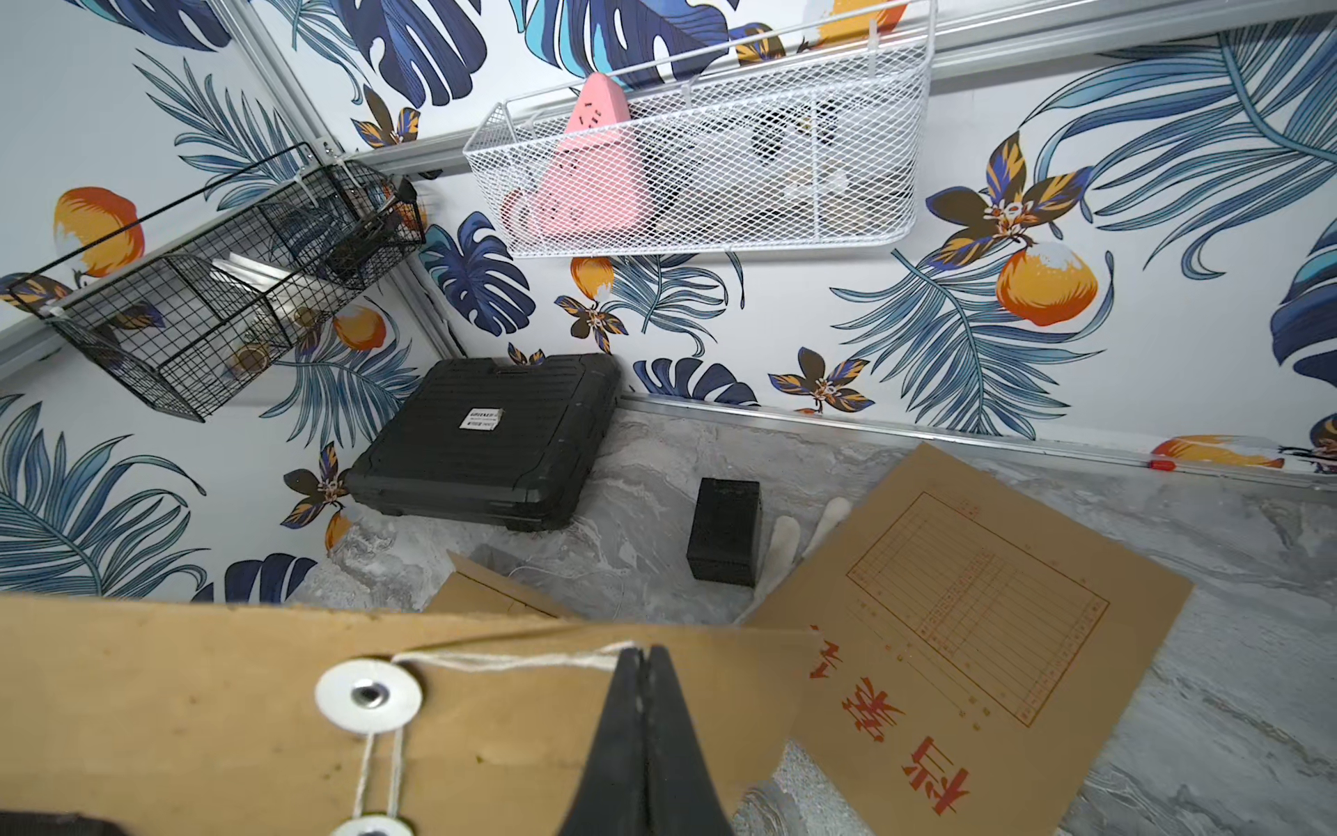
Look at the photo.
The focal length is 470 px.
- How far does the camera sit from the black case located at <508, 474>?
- 618 millimeters from the camera.
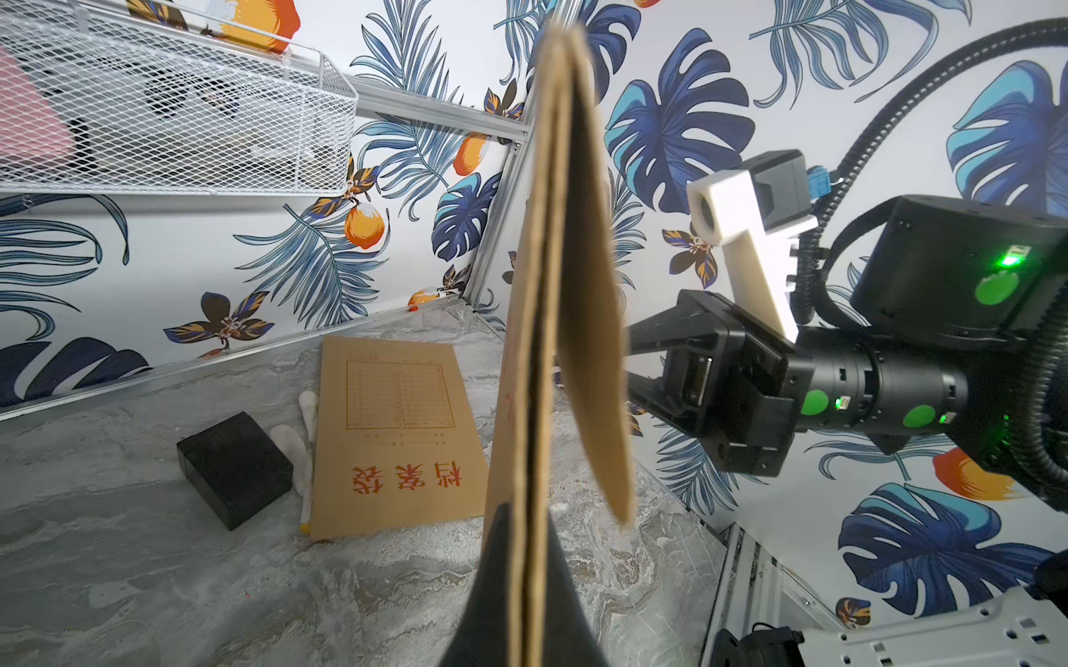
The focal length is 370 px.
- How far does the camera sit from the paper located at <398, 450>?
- 539 millimeters from the camera.
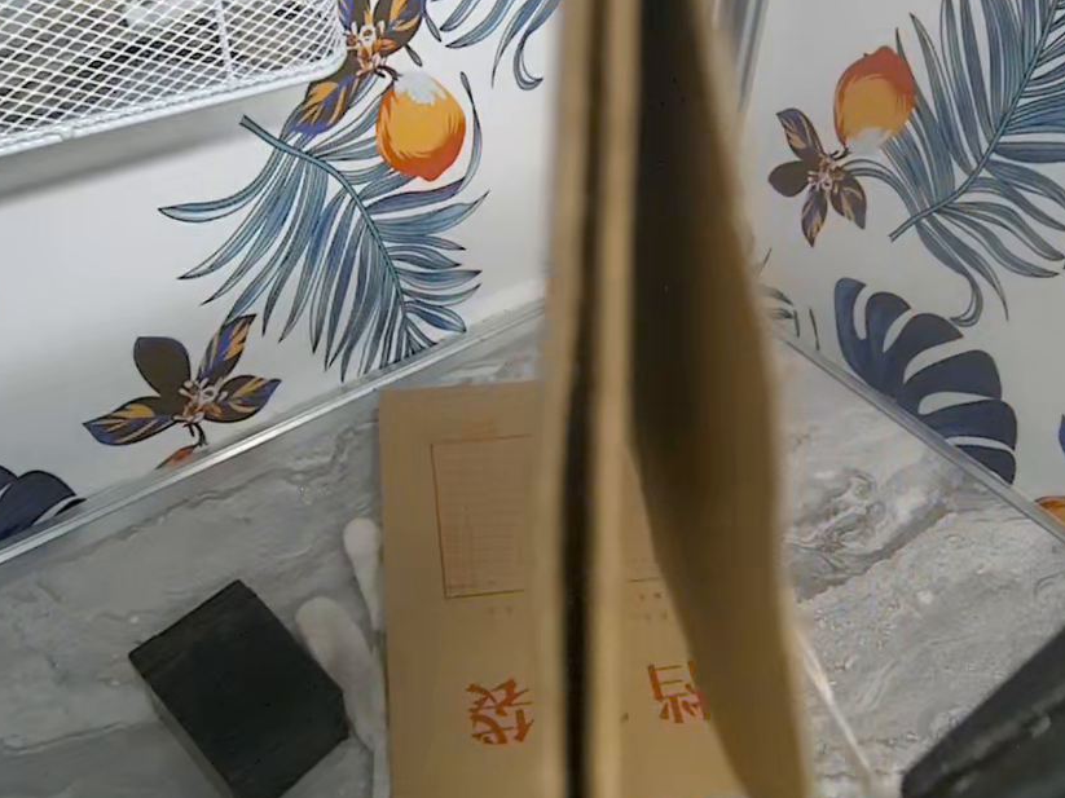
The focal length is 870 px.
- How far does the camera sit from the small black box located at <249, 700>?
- 461 millimeters from the camera.
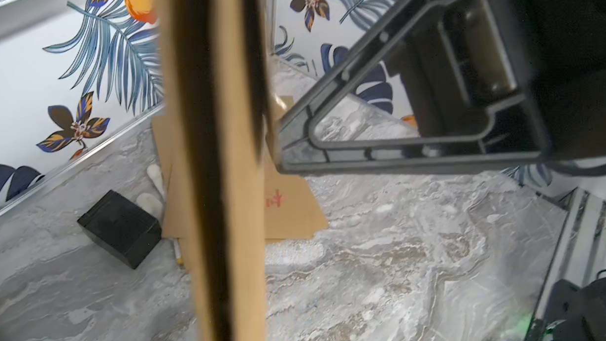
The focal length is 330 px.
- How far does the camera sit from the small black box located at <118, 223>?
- 489 millimeters from the camera.
